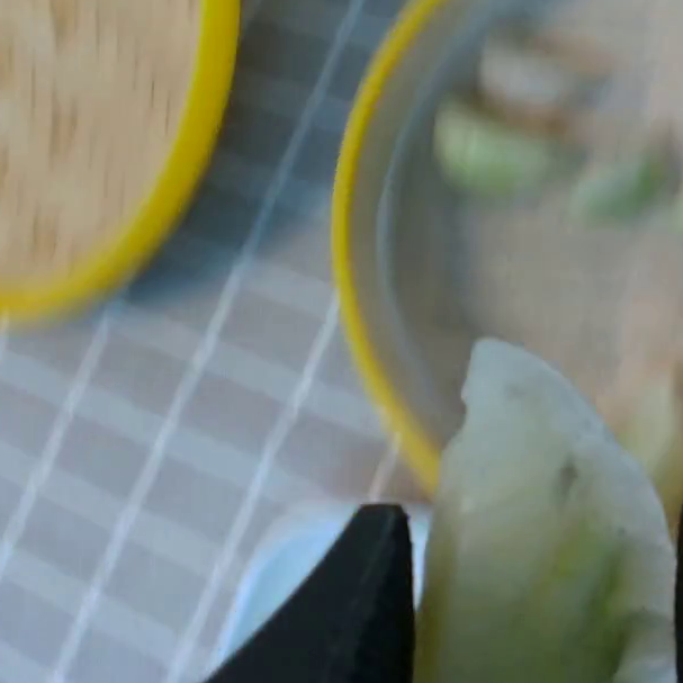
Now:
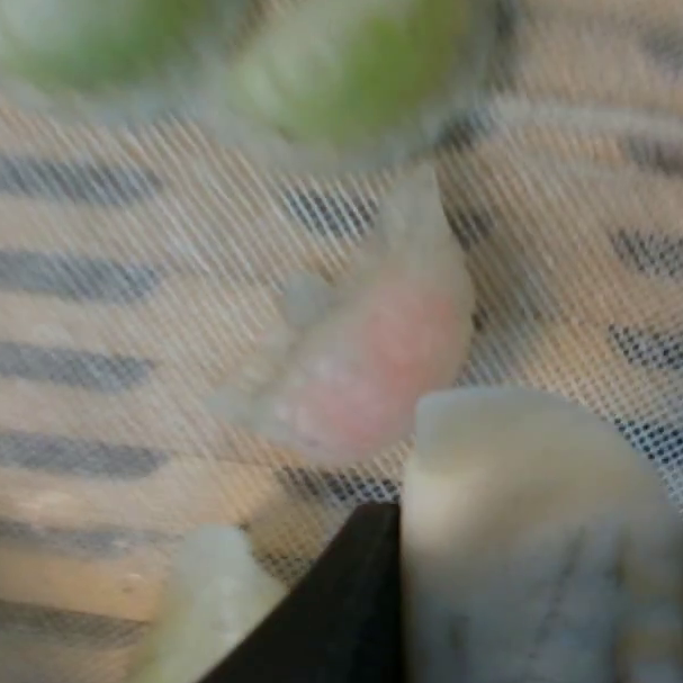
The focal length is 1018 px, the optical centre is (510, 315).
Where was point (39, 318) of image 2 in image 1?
[569, 310]
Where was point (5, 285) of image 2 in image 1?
[555, 294]
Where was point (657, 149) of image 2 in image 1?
out of view
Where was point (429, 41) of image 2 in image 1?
out of view
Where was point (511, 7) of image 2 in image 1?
out of view
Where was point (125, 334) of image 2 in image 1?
[606, 318]
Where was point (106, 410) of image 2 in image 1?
[595, 352]
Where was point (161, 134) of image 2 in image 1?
[633, 228]
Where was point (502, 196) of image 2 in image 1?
out of view
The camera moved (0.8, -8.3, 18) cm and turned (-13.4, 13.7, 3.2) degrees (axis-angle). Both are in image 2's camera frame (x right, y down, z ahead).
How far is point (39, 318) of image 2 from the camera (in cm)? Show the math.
In image 1: (569, 310)
Lens distortion: small
Without the rotation = (569, 310) rotated by (13.4, -13.7, -3.2) degrees = (313, 68)
Parallax in x = 313 − 39 = 274 px
Pixels from centre = 313 − 510 = -197 px
Depth = (focal length × move right − pixels from centre × move ahead) ÷ parallax = (1018 × 0.8 − (-197) × 18) ÷ 274 = (814.4 − (-3546)) ÷ 274 = 4360.4 ÷ 274 = 15.9 cm
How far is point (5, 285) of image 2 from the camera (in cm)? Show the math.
In image 1: (555, 294)
Lens distortion: small
Without the rotation = (555, 294) rotated by (13.4, -13.7, -3.2) degrees = (297, 51)
Parallax in x = 297 − 5 = 292 px
Pixels from centre = 297 − 510 = -213 px
Depth = (focal length × move right − pixels from centre × move ahead) ÷ parallax = (1018 × 0.8 − (-213) × 18) ÷ 292 = (814.4 − (-3834)) ÷ 292 = 4648.4 ÷ 292 = 15.9 cm
